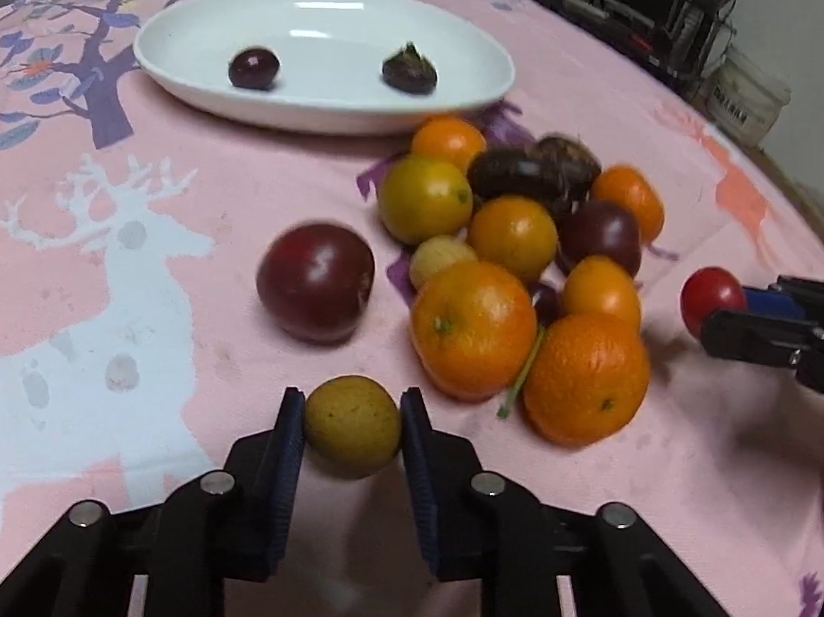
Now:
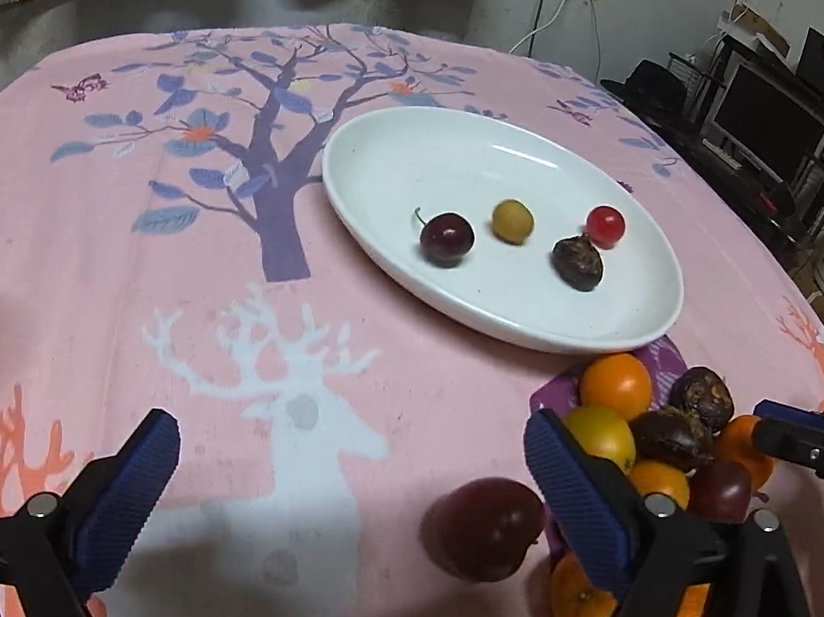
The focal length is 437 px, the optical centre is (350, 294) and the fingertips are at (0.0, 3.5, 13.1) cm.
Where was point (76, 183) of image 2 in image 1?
out of view
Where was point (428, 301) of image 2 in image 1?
[240, 117]
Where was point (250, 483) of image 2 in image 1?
[89, 305]
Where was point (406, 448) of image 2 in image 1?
[231, 239]
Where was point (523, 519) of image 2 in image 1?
[340, 253]
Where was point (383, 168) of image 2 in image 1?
[195, 38]
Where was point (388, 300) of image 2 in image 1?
[205, 130]
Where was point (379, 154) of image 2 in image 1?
[191, 29]
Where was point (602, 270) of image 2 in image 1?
[435, 74]
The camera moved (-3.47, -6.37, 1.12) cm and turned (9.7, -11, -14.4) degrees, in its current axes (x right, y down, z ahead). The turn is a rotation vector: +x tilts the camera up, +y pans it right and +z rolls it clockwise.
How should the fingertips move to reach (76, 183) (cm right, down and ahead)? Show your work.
Match in image 1: out of view, so can't triangulate
Depth ≈ 25.9 cm
Right of the camera ≈ -19.5 cm
Down from the camera ≈ -7.9 cm
From the fingertips = (right, down, depth) - fingertips = (-19.5, -7.9, 25.9) - (0.0, 3.5, 13.1) = (-19.5, -11.4, 12.8) cm
Between the fingers? no
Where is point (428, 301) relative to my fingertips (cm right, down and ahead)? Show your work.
Match in image 1: (240, 117)
Lens distortion: too large to triangulate
Depth ≈ 19.7 cm
Right of the camera = (x - centre x) · depth / focal length = (428 - 350) · 19.7 / 437 = 3.5 cm
Down from the camera = (y - centre y) · depth / focal length = (301 - 294) · 19.7 / 437 = 0.3 cm
From the fingertips = (right, down, depth) - fingertips = (3.5, 0.3, 19.7) - (0.0, 3.5, 13.1) = (3.5, -3.2, 6.6) cm
Between the fingers? no
